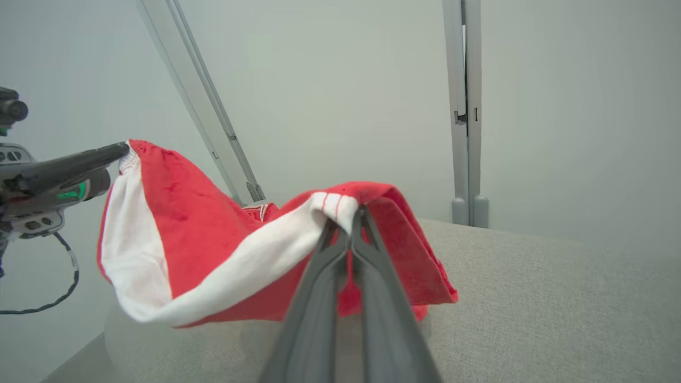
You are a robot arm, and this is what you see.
Give me the direct distance from pixel (279, 58) to pixel (341, 66).
A. 660 mm
B. 398 mm
C. 240 mm
C
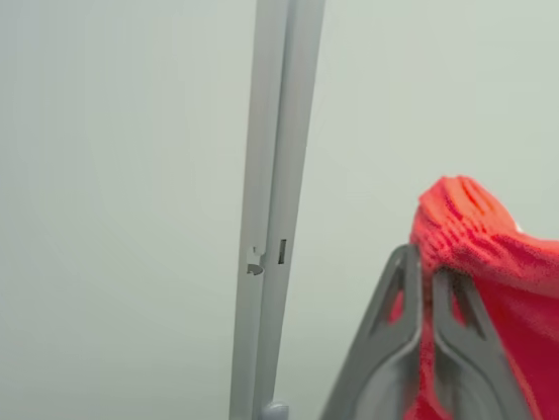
Give me the direct distance from pixel (404, 169) to pixel (374, 196).
A. 52 mm
B. 91 mm
A
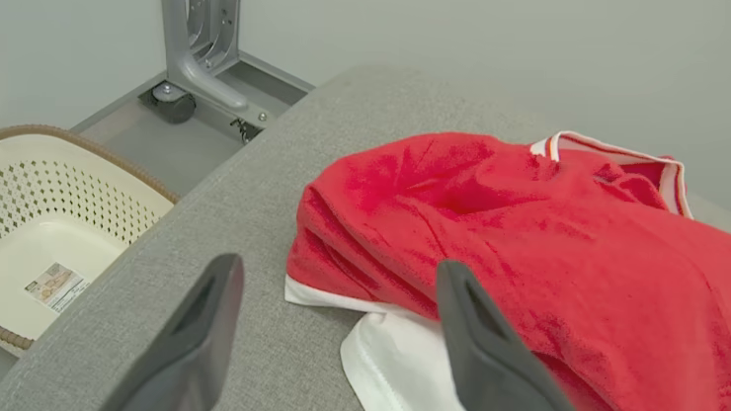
Give me the direct distance from pixel (373, 191) to the label seen at (54, 286).
A. 571 mm
B. 1202 mm
A
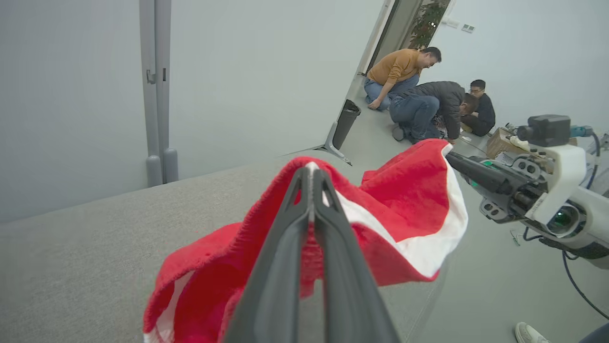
Give me the direct distance from the garment seen at (404, 199) to pixel (70, 19).
A. 388 mm
B. 1118 mm
C. 659 mm
C
